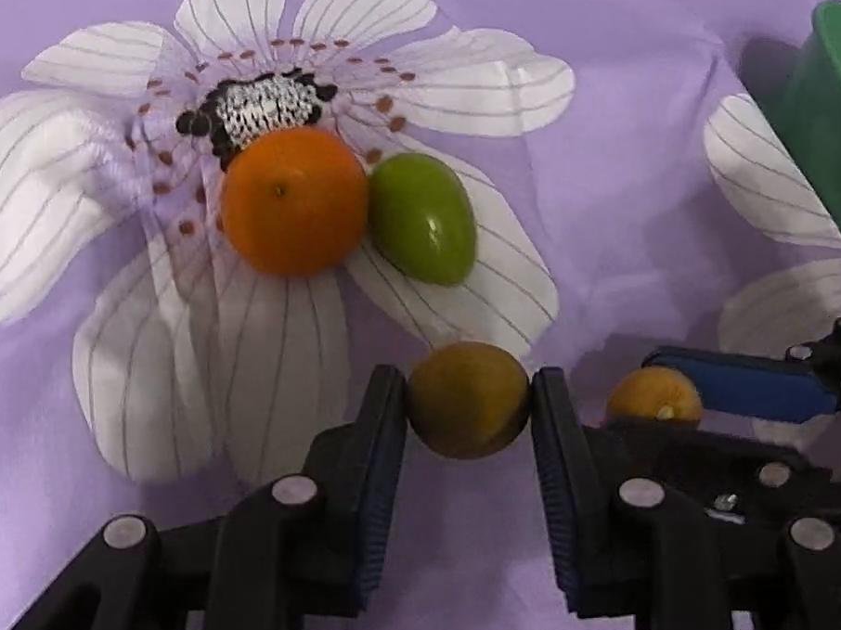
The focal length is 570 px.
grip width for the green fruit at pixel (424, 226):
33 millimeters.
the green fruit at pixel (424, 226) distance from viewpoint:
172 millimeters.
